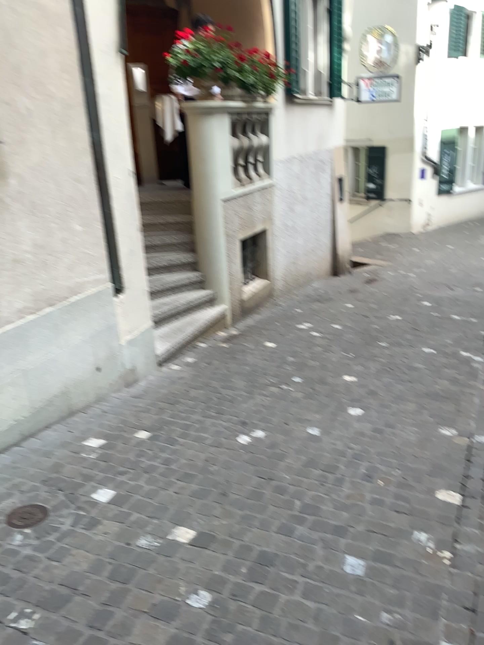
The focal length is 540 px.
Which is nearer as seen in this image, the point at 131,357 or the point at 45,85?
the point at 45,85

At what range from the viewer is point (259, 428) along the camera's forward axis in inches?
134

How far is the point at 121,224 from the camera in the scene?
13.3 feet

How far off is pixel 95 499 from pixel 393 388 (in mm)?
2453

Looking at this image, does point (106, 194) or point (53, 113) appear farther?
point (106, 194)

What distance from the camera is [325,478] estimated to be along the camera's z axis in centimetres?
285

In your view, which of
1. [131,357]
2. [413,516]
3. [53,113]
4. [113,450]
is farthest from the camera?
[131,357]

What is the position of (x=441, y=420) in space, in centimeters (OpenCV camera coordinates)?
(134, 71, 358)

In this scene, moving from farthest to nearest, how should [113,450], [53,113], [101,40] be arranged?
[101,40] → [53,113] → [113,450]

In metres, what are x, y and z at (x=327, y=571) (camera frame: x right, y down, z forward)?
(0.35, 1.04, 2.17)

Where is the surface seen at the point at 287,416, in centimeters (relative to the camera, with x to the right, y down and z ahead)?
(31, 67, 360)

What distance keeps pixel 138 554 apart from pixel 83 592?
0.27m

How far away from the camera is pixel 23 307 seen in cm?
320

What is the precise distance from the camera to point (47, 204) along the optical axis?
3301 mm

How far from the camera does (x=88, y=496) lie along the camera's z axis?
261cm

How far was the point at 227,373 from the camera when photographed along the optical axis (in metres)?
4.38

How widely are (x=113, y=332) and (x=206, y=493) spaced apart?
1813mm

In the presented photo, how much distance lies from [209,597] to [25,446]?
1.60 m

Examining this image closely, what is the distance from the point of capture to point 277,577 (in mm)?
2125

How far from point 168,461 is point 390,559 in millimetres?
1273

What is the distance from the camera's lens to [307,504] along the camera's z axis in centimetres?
262

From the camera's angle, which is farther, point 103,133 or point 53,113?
point 103,133

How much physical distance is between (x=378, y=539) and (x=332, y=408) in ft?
4.62
